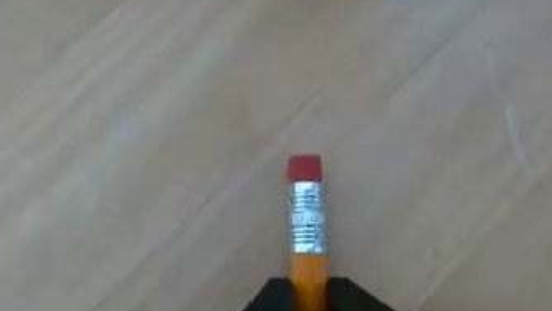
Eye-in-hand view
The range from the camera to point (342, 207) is 10.4 centimeters.
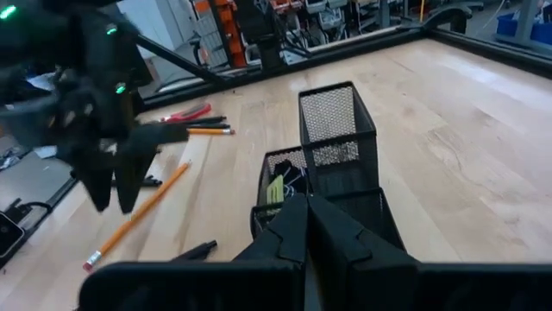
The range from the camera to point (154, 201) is 35.8 centimeters.
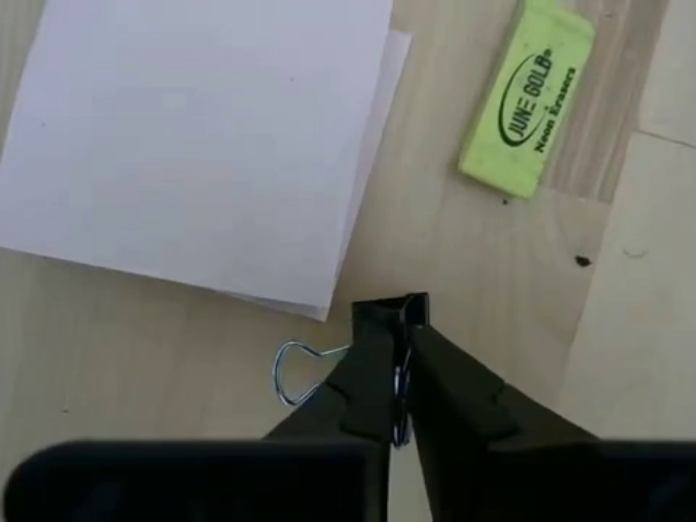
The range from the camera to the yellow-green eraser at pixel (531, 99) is 11.6 centimeters.
